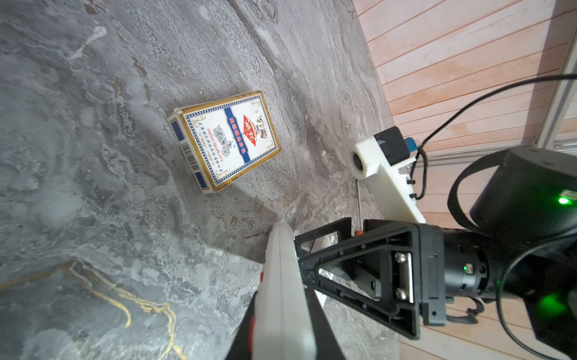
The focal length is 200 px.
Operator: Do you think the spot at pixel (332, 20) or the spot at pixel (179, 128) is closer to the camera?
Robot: the spot at pixel (179, 128)
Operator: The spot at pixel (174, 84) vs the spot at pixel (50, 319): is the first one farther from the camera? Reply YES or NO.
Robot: YES
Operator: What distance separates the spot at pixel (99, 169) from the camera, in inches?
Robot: about 4.7in
